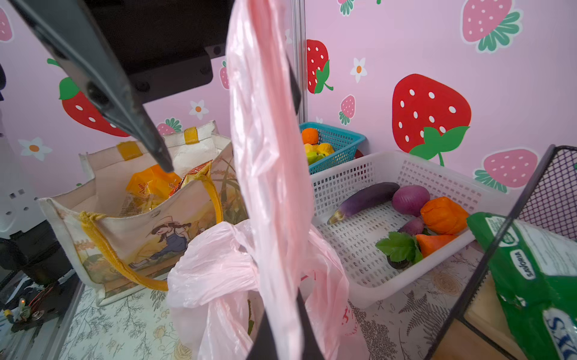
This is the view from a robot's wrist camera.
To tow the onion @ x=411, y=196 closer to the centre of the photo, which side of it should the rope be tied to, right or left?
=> left
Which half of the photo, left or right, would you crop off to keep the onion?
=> left
